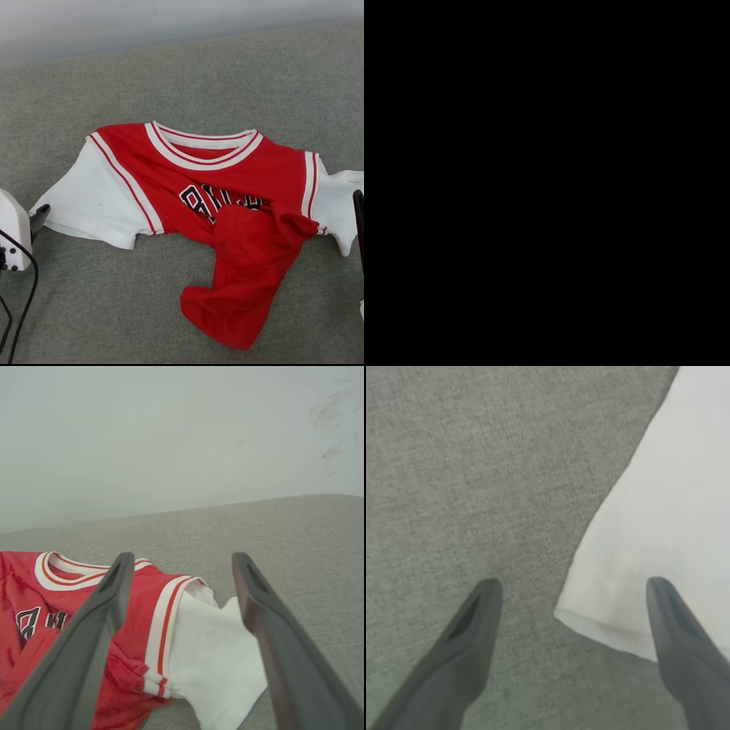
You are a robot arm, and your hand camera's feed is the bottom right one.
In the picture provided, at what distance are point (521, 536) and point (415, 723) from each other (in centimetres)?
7.5

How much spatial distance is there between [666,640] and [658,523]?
0.191 ft

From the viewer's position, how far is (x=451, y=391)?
0.471 feet

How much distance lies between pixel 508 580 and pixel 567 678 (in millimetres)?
38

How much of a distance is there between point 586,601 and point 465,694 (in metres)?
0.056

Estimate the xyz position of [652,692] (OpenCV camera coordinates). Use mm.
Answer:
(35, 49, 117)

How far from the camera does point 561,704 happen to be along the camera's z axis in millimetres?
116

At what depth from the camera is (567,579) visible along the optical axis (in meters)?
0.125

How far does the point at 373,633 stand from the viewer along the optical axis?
121 mm

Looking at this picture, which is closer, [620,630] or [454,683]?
[454,683]

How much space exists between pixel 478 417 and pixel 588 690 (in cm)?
10.6

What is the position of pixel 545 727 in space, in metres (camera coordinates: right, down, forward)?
(-0.001, 0.058, 0.115)

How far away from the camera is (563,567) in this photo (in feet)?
0.414

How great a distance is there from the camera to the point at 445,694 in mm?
71

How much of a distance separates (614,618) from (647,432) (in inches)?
2.83

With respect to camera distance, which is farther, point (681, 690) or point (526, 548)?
point (526, 548)

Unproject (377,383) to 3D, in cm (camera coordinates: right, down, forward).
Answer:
(-6.4, -6.2, 14.4)

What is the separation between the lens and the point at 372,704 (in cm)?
11.6

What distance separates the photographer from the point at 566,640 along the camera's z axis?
0.121 m

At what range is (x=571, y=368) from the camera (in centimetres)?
14.6

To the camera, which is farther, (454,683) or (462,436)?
(462,436)
